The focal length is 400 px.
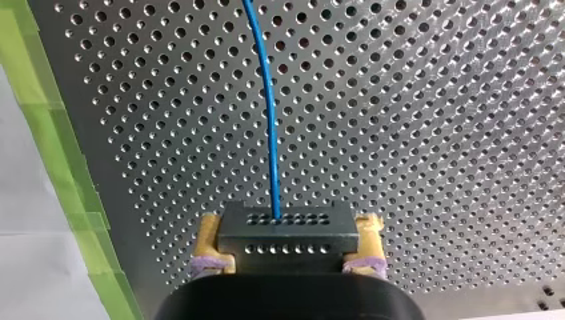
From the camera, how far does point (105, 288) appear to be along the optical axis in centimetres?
49.6

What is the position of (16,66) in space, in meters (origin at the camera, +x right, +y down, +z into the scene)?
(-0.229, -0.090, 0.344)

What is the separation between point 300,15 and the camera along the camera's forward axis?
33.0 cm

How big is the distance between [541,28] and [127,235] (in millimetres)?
451

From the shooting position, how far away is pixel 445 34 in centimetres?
33.8

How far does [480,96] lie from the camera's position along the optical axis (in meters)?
0.370

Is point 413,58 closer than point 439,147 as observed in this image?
Yes

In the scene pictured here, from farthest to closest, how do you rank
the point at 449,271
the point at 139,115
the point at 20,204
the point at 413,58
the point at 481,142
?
1. the point at 449,271
2. the point at 20,204
3. the point at 481,142
4. the point at 139,115
5. the point at 413,58

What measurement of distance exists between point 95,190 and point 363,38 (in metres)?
0.302

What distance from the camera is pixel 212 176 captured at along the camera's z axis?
410 millimetres

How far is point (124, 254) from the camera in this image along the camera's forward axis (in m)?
0.466

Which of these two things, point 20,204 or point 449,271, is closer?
point 20,204

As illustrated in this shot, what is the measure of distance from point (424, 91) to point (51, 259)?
44.8cm

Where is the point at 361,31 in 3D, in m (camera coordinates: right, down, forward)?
(0.065, -0.116, 0.335)

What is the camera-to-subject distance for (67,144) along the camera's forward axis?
386 millimetres

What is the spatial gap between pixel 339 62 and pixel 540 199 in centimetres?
27.7

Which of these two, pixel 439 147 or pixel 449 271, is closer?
pixel 439 147

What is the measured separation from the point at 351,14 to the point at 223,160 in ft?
0.590

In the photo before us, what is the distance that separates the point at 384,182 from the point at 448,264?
0.155m

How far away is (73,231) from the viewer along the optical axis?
44.6 centimetres

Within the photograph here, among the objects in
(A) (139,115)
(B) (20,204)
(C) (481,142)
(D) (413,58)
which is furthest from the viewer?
(B) (20,204)

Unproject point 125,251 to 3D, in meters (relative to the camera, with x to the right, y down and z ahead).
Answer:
(-0.182, 0.092, 0.463)

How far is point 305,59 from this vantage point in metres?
0.347
